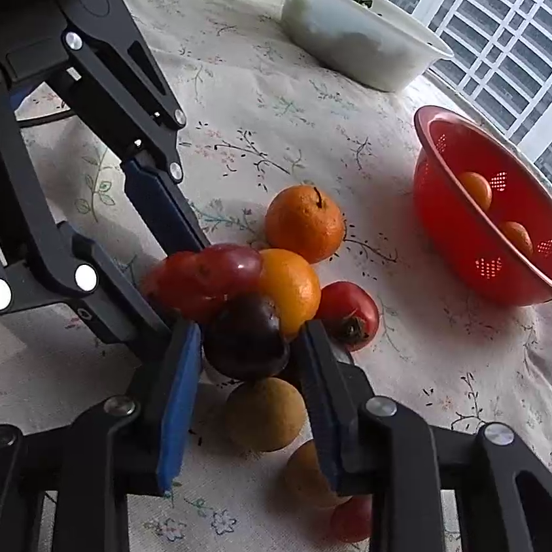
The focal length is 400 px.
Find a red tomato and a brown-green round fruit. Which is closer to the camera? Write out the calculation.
Red tomato: pixel (349, 314), depth ~ 15.9 cm
Brown-green round fruit: pixel (265, 414), depth ~ 12.2 cm
Depths: 12.2 < 15.9
Answer: brown-green round fruit
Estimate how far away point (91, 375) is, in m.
0.127
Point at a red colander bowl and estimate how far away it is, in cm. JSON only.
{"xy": [454, 146], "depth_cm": 32.0}
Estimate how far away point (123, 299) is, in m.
0.107
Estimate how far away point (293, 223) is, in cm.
18.6
